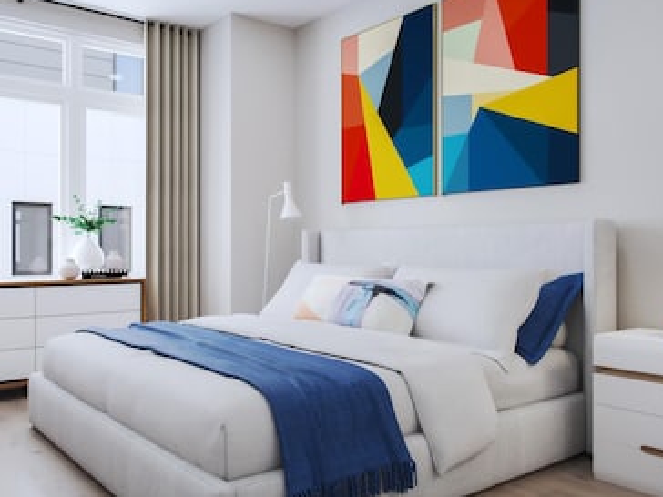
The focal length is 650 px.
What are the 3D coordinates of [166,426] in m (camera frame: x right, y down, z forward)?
(-0.53, 0.57, 2.03)

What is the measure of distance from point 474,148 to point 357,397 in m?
2.00

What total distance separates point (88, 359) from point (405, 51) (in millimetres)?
2656

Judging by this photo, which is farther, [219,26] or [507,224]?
[219,26]

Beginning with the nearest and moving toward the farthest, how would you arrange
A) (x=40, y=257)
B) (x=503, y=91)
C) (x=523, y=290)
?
(x=523, y=290), (x=503, y=91), (x=40, y=257)

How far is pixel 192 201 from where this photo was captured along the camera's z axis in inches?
191

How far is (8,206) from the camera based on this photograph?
14.0 ft

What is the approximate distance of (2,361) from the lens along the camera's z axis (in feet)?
12.3

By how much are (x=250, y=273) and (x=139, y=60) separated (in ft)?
6.11

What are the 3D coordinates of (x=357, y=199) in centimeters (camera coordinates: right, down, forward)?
(17, -33, 440)

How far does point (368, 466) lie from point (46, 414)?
1664 mm

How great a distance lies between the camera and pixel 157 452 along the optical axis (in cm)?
206

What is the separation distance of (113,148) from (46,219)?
744 millimetres

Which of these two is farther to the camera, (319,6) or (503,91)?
(319,6)

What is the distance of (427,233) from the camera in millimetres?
3803

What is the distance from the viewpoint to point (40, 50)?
4.42 metres

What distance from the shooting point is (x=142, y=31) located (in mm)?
4761

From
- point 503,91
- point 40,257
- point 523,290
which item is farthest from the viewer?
point 40,257

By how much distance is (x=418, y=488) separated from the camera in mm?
2267

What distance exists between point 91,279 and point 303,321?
5.58 ft

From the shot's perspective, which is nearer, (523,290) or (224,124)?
(523,290)

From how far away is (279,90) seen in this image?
15.9 feet

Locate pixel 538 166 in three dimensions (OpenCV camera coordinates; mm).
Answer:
(1031, -414, 3409)
